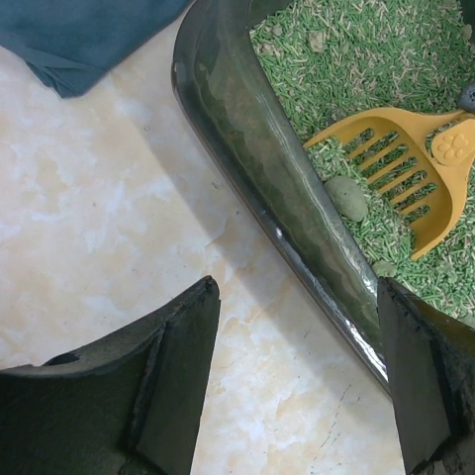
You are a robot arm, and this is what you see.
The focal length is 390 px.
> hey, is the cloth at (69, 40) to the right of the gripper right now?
no
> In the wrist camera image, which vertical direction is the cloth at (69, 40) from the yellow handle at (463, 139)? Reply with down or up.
up
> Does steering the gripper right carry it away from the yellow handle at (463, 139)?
no
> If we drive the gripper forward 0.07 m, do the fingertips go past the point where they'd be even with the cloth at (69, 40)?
no
